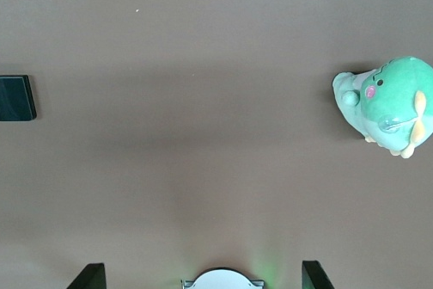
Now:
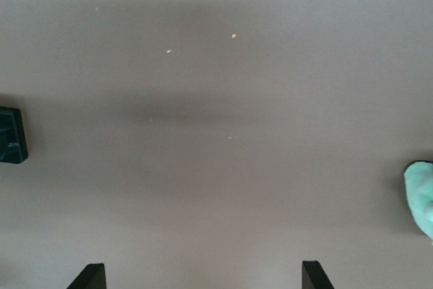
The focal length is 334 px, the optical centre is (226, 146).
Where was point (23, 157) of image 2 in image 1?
[33, 116]
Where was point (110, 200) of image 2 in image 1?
[106, 145]
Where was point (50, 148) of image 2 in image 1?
[54, 105]
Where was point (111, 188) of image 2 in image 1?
[105, 134]
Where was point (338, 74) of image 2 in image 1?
[265, 10]
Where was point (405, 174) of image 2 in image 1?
[332, 84]
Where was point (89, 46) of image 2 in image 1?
[77, 14]
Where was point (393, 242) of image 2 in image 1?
[338, 149]
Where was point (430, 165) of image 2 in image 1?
[349, 73]
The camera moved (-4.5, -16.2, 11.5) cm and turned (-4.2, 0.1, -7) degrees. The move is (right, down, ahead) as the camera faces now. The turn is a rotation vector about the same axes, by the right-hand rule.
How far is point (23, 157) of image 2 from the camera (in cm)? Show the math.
Match in image 1: (33, 116)
Lens distortion: small
Without the rotation = (33, 116) rotated by (4.2, -0.1, 7) degrees = (37, 67)
Disparity in y = 67 − 157 = -90 px
Pixels from centre = 67 − 146 = -79 px
Depth = (focal length × move down − pixels from centre × move ahead) / disparity = (334 × (-16.2) − (-79) × 11.5) / (-90) = (-5410.8 − (-908.5)) / (-90) = -4502.3 / (-90) = 50.0 cm
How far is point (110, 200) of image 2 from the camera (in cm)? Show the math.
Match in image 1: (106, 145)
Lens distortion: small
Without the rotation = (106, 145) rotated by (4.2, -0.1, 7) degrees = (107, 106)
Disparity in y = 106 − 200 = -94 px
Pixels from centre = 106 − 146 = -40 px
Depth = (focal length × move down − pixels from centre × move ahead) / disparity = (334 × (-16.2) − (-40) × 11.5) / (-94) = (-5410.8 − (-460)) / (-94) = -4950.8 / (-94) = 52.7 cm
